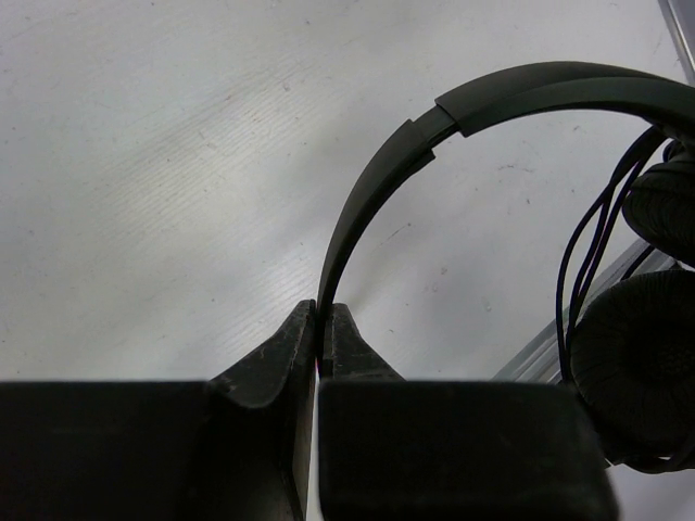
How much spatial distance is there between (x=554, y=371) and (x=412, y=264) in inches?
6.91

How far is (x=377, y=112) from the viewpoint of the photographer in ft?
1.02

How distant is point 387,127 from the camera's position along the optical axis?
315 millimetres

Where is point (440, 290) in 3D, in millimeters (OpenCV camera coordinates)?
(81, 21, 341)

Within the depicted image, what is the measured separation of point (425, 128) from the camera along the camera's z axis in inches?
4.17

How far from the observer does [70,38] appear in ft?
0.80

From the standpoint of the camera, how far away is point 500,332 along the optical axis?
36.4 centimetres

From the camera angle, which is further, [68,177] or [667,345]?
[68,177]

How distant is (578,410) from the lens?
1.33 inches

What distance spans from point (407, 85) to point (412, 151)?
240 mm

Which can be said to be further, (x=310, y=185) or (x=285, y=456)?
(x=310, y=185)

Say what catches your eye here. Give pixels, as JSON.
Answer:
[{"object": "thin black cord", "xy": [591, 250]}]

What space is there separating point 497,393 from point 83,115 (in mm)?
288

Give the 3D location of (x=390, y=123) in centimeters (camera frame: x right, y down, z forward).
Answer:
(3.8, -10.5, 31.5)

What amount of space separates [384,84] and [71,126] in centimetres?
20.8

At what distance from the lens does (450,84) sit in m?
0.33

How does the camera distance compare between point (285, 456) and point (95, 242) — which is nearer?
point (285, 456)

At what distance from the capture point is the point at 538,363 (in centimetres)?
37.9
